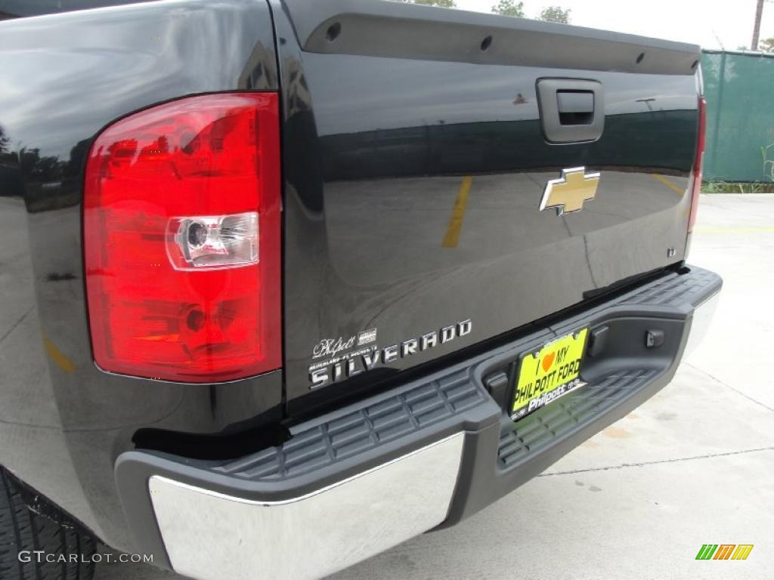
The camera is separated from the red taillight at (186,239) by six feet.
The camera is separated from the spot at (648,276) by nine feet.
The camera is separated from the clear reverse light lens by six feet.
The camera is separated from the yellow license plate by eight feet.
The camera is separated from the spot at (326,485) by six feet.
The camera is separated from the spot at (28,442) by six feet.
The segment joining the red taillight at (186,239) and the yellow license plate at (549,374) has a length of three feet.
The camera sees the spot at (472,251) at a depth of seven feet.
